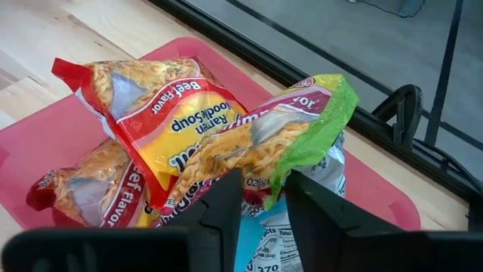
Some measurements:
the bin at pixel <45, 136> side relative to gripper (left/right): Left
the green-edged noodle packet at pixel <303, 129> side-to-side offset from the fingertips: 1.7 centimetres right
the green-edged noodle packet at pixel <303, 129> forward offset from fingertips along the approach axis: 0.9 centimetres
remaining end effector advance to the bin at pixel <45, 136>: 6.5 centimetres
